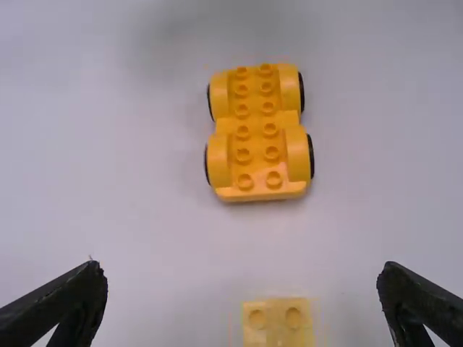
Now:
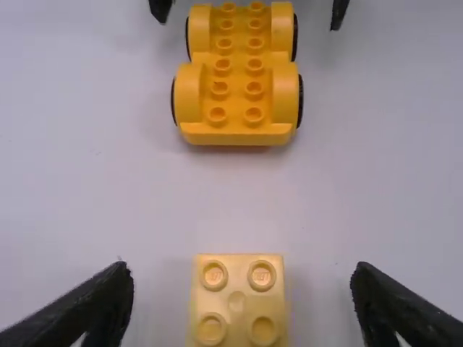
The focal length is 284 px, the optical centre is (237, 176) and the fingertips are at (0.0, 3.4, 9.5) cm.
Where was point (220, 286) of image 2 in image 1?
[262, 328]
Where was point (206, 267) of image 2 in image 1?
[251, 314]
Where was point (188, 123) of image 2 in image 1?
[221, 188]
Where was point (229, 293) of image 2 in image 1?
[271, 332]
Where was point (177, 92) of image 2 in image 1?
[210, 163]
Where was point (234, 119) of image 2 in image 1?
[258, 182]
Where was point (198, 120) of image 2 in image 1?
[229, 185]
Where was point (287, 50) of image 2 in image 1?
[296, 109]
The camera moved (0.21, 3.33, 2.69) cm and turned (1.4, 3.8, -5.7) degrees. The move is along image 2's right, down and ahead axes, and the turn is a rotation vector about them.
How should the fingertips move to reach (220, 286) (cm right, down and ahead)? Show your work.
Same point in image 1: (262, 328)
Lens distortion: small
Corrected for the turn = (262, 328) rotated by (-1.4, -3.8, 5.7) degrees = (228, 338)
Shift in y = 338 - 286 = 52 px
Pixels from centre = 338 - 176 = 162 px
Depth = (focal length * move down - pixels from centre * move ahead) / shift = (284 * 3.33 - 162 * 2.69) / 52 = (945.72 - 435.78) / 52 = 509.94 / 52 = 9.8 cm
Right of the camera = (x - centre x) * depth / focal length = (220 - 237) * 9.8 / 284 = -0.6 cm
Down from the camera = (y - centre y) * depth / focal length = (286 - 176) * 9.8 / 284 = 3.8 cm
Offset = (right, down, depth) - fingertips = (-0.6, 3.8, 9.8) - (0.0, 3.4, 9.5) = (-0.6, 0.4, 0.3) cm
Between the fingers? yes
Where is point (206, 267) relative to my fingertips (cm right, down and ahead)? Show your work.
Same point in image 1: (251, 314)
Lens distortion: small
Corrected for the turn = (251, 314) rotated by (-1.4, -3.8, 5.7) degrees = (218, 323)
Shift in y = 323 - 267 = 56 px
Pixels from centre = 323 - 176 = 147 px
Depth = (focal length * move down - pixels from centre * move ahead) / shift = (284 * 3.33 - 147 * 2.69) / 56 = (945.72 - 395.43) / 56 = 550.29 / 56 = 9.8 cm
Right of the camera = (x - centre x) * depth / focal length = (206 - 237) * 9.8 / 284 = -1.1 cm
Down from the camera = (y - centre y) * depth / focal length = (267 - 176) * 9.8 / 284 = 3.1 cm
Offset = (right, down, depth) - fingertips = (-1.1, 3.1, 9.8) - (0.0, 3.4, 9.5) = (-1.1, -0.3, 0.3) cm
Between the fingers? yes
